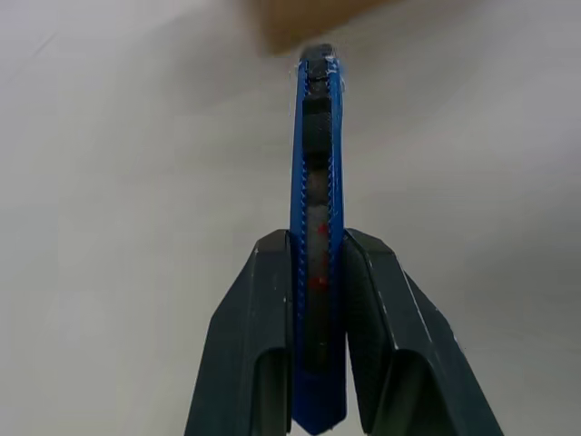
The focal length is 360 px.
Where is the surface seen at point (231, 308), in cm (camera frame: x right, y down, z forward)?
(-1.1, 1.6, 6.6)

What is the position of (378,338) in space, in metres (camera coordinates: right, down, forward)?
(0.015, 0.021, 0.062)

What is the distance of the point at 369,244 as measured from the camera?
8.0cm

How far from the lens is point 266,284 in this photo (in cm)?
6.8

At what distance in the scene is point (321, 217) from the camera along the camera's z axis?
9.0 cm

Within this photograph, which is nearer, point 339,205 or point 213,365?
point 213,365

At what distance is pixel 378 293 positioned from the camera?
0.065 m

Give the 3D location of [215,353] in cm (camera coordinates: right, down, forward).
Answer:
(-1.3, 2.2, 5.9)

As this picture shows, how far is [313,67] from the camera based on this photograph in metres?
0.117

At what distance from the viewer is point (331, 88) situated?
0.364 feet

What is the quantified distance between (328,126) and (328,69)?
0.96 inches

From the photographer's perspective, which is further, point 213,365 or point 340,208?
point 340,208

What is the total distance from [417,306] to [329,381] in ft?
0.090

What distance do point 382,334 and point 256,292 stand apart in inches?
0.93

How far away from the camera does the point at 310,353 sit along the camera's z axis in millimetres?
78

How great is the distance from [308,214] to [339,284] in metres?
0.020

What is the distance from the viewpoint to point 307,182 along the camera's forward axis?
97 millimetres

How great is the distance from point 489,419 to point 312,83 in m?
0.098

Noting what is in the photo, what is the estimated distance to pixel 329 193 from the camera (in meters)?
0.093

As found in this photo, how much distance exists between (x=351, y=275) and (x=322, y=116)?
0.051 meters
